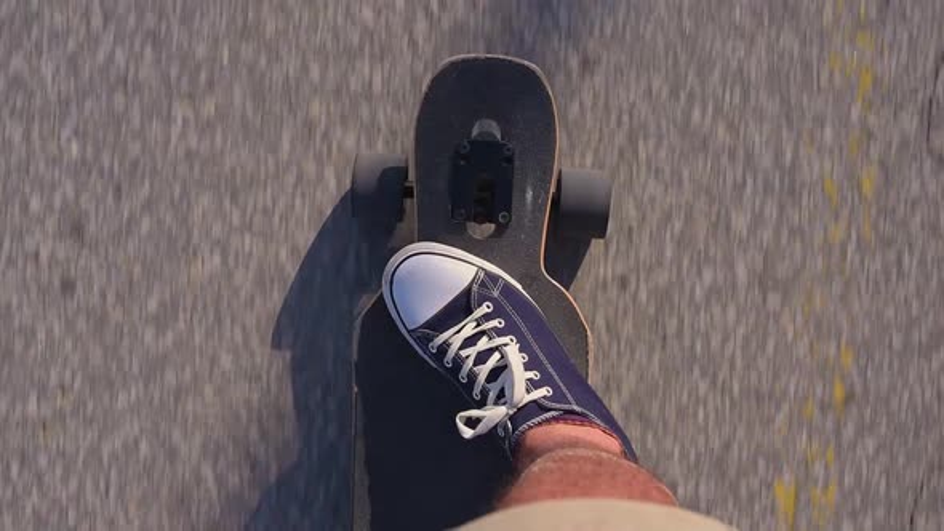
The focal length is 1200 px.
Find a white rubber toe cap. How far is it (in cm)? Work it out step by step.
Location: (424, 283)
Edge pixels: (389, 301), (472, 264)
Apparent size = √((472 - 389)² + (301 - 264)²) = 91 px
Real size ≈ 8.4 cm
Distance from the camera = focal length · real size / apparent size = 1200 · 8.4 / 91 = 110.8 cm
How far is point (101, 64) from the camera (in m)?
1.173
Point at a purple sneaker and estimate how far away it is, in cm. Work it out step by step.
Location: (488, 344)
Edge pixels: (392, 258), (636, 459)
Apparent size = √((636 - 392)² + (459 - 258)²) = 316 px
Real size ≈ 29.0 cm
Distance from the camera = focal length · real size / apparent size = 1200 · 29.0 / 316 = 110.1 cm
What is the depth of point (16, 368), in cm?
115.4
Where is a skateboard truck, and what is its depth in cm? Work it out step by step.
Location: (482, 178)
Edge pixels: (479, 223), (487, 120)
Apparent size = √((487 - 479)² + (223 - 120)²) = 103 px
Real size ≈ 9.4 cm
Distance from the camera = focal length · real size / apparent size = 1200 · 9.4 / 103 = 109.5 cm
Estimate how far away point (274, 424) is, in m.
1.155
